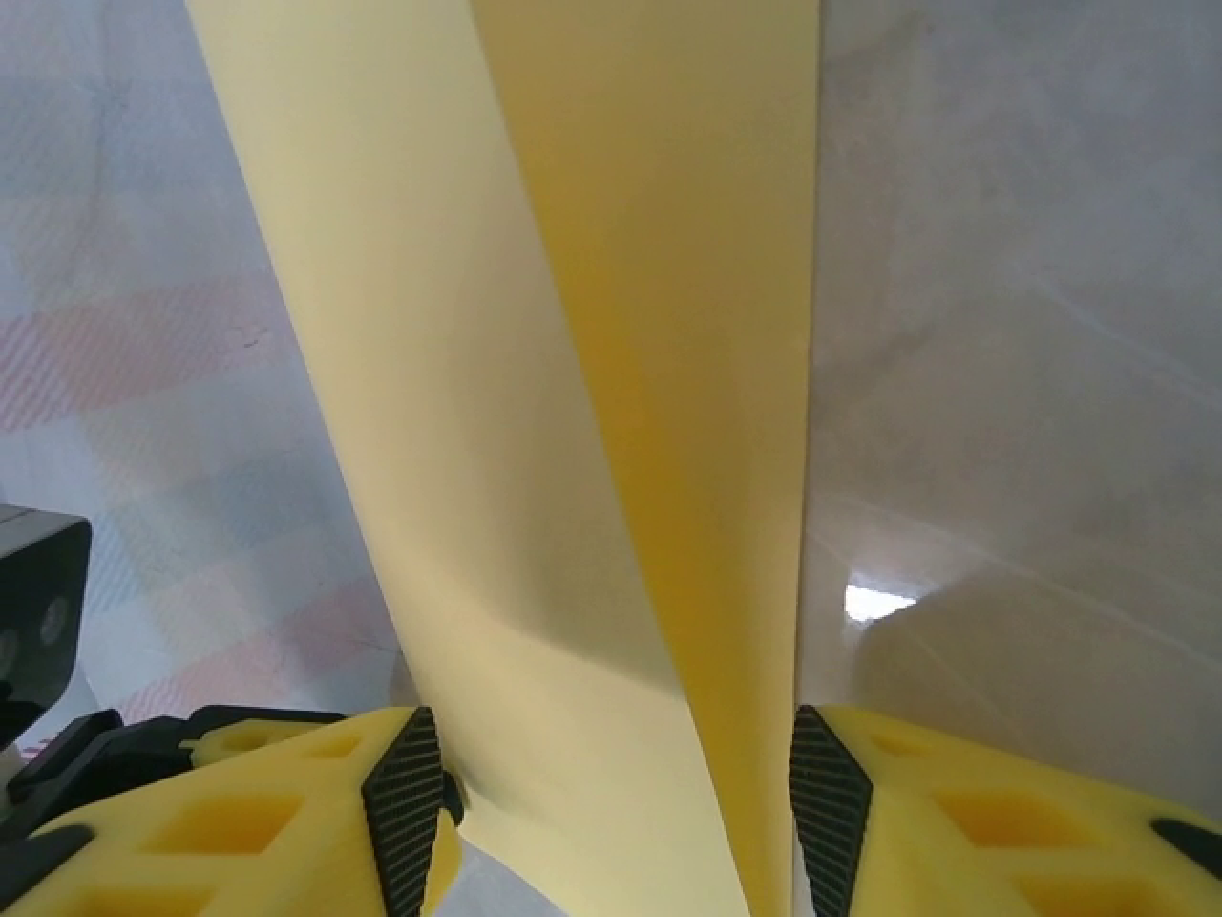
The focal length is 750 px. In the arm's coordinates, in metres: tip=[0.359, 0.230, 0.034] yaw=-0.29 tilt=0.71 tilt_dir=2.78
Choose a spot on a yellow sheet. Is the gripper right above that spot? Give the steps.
Yellow sheet: at (554, 511)
Spot straight below the gripper: (708, 662)
Offset right in the image ≈ -0.027 m
Offset up in the image ≈ 0.016 m
Image right, in the arm's axes = (cos(yaw), sin(yaw)) = (cos(-0.29), sin(-0.29)) = (0.958, -0.286)
Image up, in the arm's axes = (-sin(yaw), cos(yaw)) = (0.286, 0.958)
Move = offset right × image right + offset up × image up = -0.027 × (0.958, -0.286) + 0.016 × (0.286, 0.958) = (-0.021, 0.023) m
Target = tip + move = (0.359, 0.230) + (-0.021, 0.023) = (0.338, 0.253) m
Length of the move = √((-0.021)² + 0.023²) = 0.031 m
Lined up (within 0.02 m)? 0.031 ≥ 0.02, so no
